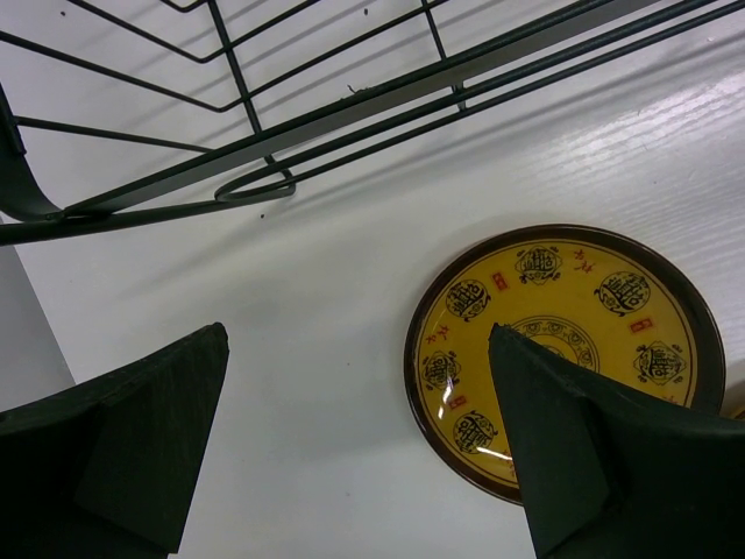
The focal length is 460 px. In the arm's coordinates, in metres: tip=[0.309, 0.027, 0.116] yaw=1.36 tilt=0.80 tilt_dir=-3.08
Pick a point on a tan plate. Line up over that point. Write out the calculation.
Tan plate: pixel (583, 290)
Where the gripper would land: (416, 291)
Error right in the image ≈ 0.086 m
Error up in the image ≈ 0.003 m
Image right, in the arm's axes = (cos(yaw), sin(yaw)) = (cos(1.36), sin(1.36)) = (0.209, 0.978)
Image up, in the arm's axes = (-sin(yaw), cos(yaw)) = (-0.978, 0.209)
Move = error right · image right + error up · image up = 0.086 · (0.209, 0.978) + 0.003 · (-0.978, 0.209) = (0.015, 0.085) m
Goal = tip + move = (0.309, 0.027) + (0.015, 0.085) = (0.324, 0.112) m
Length of the move = √(0.015² + 0.085²) = 0.086 m
Lined up to begin with (within 0.02 m)? 0.086 ≥ 0.02, so no
